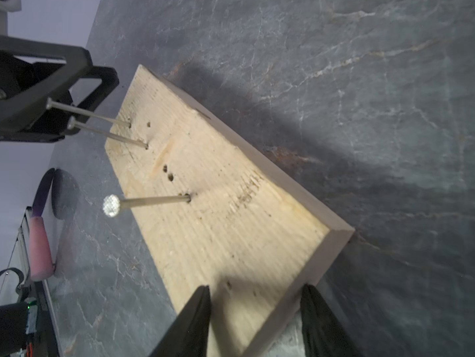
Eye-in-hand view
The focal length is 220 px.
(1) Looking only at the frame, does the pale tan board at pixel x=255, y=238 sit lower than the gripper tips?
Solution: no
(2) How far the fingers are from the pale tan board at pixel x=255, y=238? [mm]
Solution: 27
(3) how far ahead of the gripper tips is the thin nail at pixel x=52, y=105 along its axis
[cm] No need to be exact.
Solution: 10
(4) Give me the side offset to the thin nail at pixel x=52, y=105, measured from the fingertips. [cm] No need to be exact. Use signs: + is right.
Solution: -15
